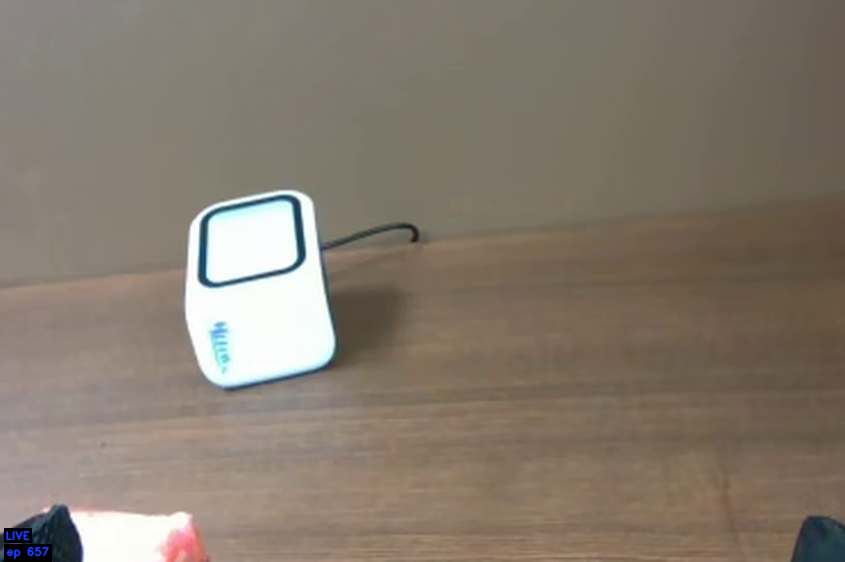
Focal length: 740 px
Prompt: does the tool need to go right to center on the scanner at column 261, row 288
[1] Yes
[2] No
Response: 2

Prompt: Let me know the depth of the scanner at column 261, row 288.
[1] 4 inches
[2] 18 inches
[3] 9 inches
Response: 2

